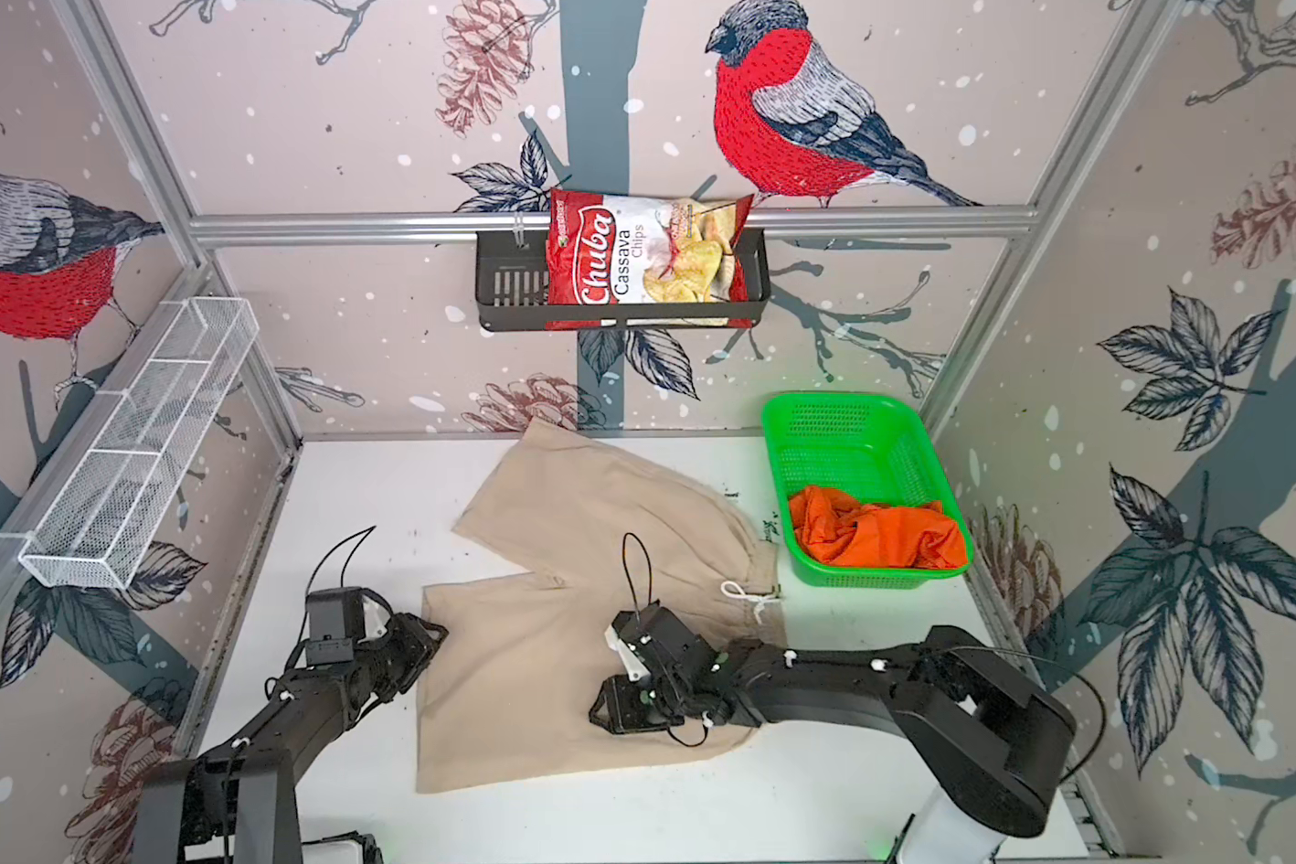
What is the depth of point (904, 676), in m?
0.507
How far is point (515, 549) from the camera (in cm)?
105.8
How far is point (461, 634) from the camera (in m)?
0.963
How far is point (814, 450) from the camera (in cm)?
119.2
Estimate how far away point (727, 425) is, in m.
1.269
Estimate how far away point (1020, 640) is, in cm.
101.2
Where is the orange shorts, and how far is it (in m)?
(831, 526), 0.969 m
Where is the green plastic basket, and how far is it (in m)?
(869, 449), 1.194 m
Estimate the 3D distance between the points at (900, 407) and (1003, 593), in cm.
34.1
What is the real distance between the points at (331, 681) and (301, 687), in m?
0.027
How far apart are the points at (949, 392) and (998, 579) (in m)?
0.329
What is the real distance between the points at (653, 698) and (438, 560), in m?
0.438
